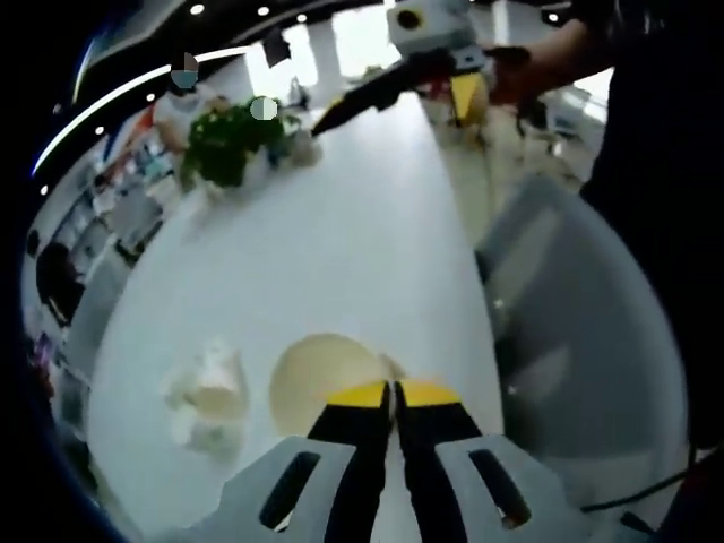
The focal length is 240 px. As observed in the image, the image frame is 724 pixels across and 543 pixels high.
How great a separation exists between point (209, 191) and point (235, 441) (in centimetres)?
77.9

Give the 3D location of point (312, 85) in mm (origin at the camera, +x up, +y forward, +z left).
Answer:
(3817, 3448, 1479)

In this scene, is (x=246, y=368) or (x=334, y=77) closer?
(x=246, y=368)

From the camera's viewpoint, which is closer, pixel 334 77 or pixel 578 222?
pixel 578 222

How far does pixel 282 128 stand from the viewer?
54.6cm

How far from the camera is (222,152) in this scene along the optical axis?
0.461 m

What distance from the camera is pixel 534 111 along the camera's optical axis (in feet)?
4.814

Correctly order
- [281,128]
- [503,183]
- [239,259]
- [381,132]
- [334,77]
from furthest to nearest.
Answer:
[334,77]
[503,183]
[381,132]
[281,128]
[239,259]

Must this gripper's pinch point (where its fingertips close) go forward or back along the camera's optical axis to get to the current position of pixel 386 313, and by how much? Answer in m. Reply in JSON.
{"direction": "forward", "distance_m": 0.177}

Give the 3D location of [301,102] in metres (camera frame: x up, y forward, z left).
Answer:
(1.639, 1.692, 0.801)

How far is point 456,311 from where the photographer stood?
0.288m

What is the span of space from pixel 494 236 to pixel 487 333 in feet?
0.502

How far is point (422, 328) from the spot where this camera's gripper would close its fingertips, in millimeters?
164

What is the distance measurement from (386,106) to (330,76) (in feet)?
16.429

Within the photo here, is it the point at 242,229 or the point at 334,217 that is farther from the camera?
the point at 242,229

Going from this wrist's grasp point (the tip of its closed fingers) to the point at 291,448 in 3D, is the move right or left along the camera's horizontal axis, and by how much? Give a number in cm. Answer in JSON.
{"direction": "left", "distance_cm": 2.6}

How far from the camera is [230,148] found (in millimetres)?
470

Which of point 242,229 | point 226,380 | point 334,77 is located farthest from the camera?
point 334,77

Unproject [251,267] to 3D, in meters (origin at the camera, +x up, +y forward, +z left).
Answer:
(0.021, 0.400, 0.254)

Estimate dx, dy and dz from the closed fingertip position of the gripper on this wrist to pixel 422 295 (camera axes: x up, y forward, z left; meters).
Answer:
(0.028, 0.185, -0.048)

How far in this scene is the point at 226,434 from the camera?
0.647 ft

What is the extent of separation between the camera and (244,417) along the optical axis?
0.230 meters

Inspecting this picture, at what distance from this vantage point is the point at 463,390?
0.228 meters

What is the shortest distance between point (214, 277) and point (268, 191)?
309 mm

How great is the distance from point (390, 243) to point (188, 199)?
1091 millimetres

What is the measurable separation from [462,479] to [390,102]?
0.914 ft

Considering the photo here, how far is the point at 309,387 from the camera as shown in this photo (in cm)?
10.8
